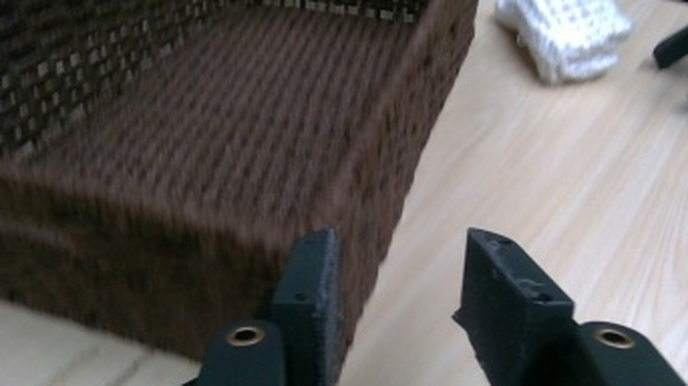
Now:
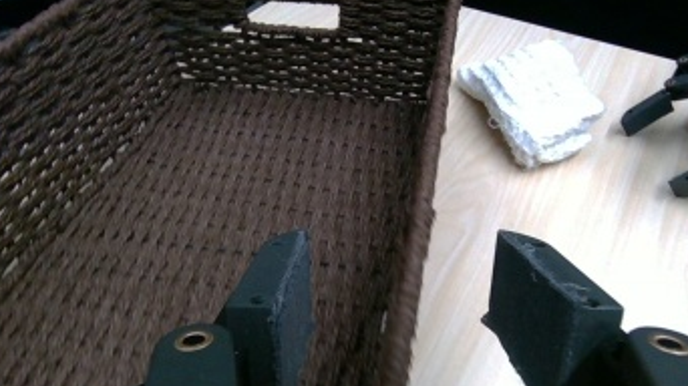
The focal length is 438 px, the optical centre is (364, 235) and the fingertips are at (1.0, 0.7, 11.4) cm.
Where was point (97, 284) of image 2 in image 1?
[147, 131]
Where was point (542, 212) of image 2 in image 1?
[559, 118]
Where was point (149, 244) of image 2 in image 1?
[195, 108]
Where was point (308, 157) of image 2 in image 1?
[345, 57]
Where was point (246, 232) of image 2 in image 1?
[280, 107]
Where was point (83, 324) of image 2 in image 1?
[132, 157]
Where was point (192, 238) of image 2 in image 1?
[232, 107]
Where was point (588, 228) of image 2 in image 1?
[603, 133]
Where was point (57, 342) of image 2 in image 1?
[109, 167]
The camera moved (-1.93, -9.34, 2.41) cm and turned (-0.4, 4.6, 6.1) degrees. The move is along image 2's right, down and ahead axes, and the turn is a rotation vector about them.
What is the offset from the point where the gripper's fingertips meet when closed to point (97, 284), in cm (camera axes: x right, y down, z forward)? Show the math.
Match in image 1: (147, 131)
Lens distortion: small
Without the rotation = (147, 131) rotated by (0.4, -4.6, -6.1) degrees = (90, 150)
Shift in y = 150 − 284 = -134 px
Pixels from centre = 150 − 235 = -85 px
Depth = (focal length × move down − pixels from centre × move ahead) / shift = (438 × (-9.34) − (-85) × 2.41) / (-134) = (-4090.92 − (-204.85)) / (-134) = -3886.07 / (-134) = 29.0 cm
Right of the camera = (x − centre x) × depth / focal length = (97 − 364) × 29.0 / 438 = -17.7 cm
Down from the camera = (y − centre y) × depth / focal length = (284 − 235) × 29.0 / 438 = 3.2 cm
From the fingertips = (right, down, depth) − fingertips = (-17.7, 3.2, 29.0) − (1.0, 0.7, 11.4) = (-18.7, 2.5, 17.6) cm
Between the fingers? no
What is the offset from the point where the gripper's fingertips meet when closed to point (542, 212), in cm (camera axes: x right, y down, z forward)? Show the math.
Match in image 1: (559, 118)
Lens distortion: small
Without the rotation = (559, 118) rotated by (0.4, -4.6, -6.1) degrees = (506, 101)
Shift in y = 101 − 212 = -111 px
Pixels from centre = 101 − 235 = -134 px
Depth = (focal length × move down − pixels from centre × move ahead) / shift = (438 × (-9.34) − (-134) × 2.41) / (-111) = (-4090.92 − (-322.94)) / (-111) = -3767.98 / (-111) = 33.9 cm
Right of the camera = (x − centre x) × depth / focal length = (542 − 364) × 33.9 / 438 = 13.8 cm
Down from the camera = (y − centre y) × depth / focal length = (212 − 235) × 33.9 / 438 = -1.8 cm
From the fingertips = (right, down, depth) − fingertips = (13.8, -1.8, 33.9) − (1.0, 0.7, 11.4) = (12.8, -2.5, 22.5) cm
Between the fingers? no
